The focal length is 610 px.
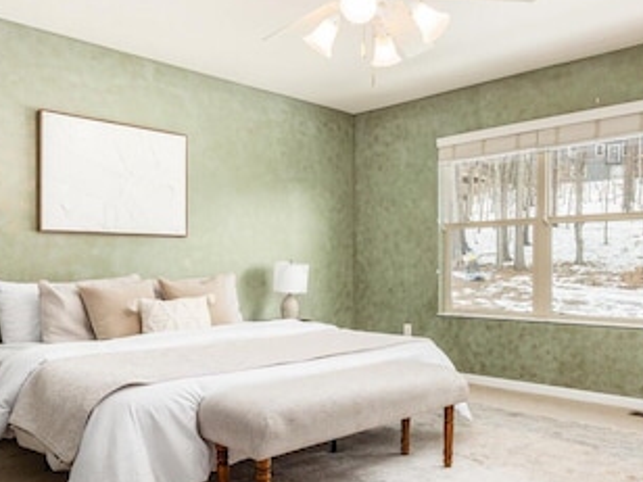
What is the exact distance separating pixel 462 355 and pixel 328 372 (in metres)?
2.57

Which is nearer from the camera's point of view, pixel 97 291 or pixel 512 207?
pixel 97 291

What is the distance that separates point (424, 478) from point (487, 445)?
0.64 m

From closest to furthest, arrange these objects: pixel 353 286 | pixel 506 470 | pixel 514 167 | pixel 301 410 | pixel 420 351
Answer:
pixel 301 410
pixel 506 470
pixel 420 351
pixel 514 167
pixel 353 286

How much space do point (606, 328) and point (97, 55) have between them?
404 cm

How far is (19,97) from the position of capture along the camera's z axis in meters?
4.08

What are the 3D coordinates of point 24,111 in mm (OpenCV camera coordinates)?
(-1861, -804, 4088)

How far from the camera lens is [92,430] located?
2272 mm

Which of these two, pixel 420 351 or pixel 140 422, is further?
pixel 420 351

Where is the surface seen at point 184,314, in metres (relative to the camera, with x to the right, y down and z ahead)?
(-0.86, 0.48, 3.97)

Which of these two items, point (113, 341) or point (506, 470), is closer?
point (506, 470)

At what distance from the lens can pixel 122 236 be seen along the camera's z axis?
4479mm

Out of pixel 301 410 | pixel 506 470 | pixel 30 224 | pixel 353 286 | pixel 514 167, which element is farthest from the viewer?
pixel 353 286

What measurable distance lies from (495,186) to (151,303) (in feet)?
9.32

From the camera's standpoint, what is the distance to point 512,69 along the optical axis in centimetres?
472

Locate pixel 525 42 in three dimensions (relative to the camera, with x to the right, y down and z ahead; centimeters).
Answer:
(139, -133, 413)

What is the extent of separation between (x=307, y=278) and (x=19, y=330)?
2338 millimetres

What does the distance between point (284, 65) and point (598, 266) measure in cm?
277

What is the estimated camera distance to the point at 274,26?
3963mm

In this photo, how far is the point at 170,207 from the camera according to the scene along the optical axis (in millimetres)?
4721

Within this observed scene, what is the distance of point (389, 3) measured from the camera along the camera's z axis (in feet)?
8.85

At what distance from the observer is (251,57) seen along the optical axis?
455 centimetres

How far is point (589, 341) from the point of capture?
4.27 meters
